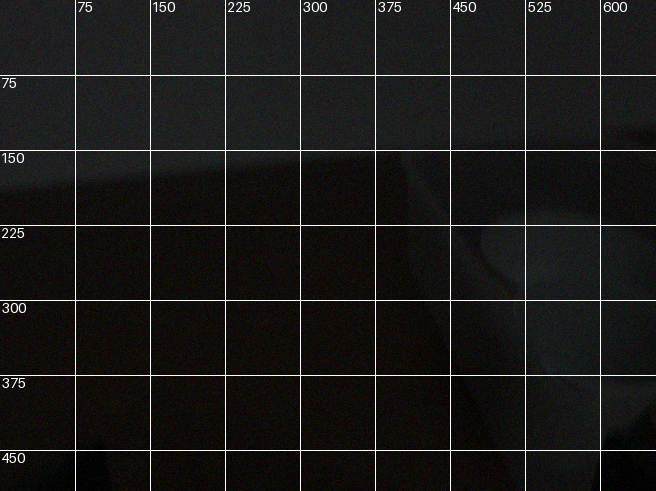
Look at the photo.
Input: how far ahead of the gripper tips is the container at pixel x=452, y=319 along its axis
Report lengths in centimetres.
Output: 21.8 centimeters
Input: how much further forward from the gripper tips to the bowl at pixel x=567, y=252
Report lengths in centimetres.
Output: 27.7 centimeters
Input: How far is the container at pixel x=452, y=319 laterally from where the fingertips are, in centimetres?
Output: 7.2 centimeters right
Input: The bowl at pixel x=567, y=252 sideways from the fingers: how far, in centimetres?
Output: 16.6 centimeters right
